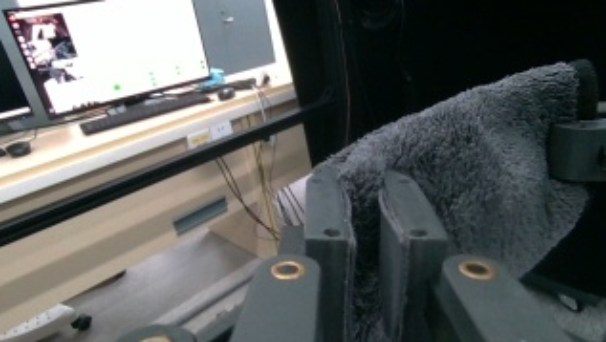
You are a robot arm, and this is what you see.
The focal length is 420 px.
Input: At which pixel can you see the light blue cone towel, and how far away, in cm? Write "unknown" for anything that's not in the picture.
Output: unknown
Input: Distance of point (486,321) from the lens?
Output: Approximately 5.6 cm.
